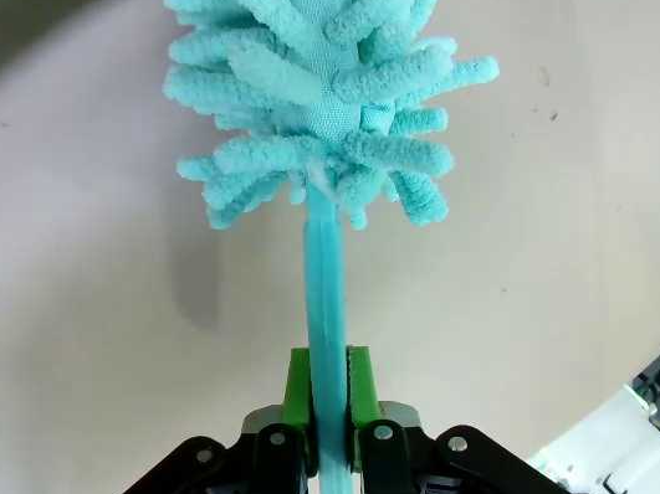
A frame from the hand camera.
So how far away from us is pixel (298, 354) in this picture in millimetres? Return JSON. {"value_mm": 141}
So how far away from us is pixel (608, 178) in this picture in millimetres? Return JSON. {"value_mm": 245}
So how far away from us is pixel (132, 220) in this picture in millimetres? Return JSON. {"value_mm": 188}
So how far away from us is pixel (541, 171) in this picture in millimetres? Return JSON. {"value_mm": 231}
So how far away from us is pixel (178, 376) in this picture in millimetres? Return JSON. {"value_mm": 220}
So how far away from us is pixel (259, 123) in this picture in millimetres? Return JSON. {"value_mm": 108}
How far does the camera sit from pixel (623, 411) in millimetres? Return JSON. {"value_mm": 422}
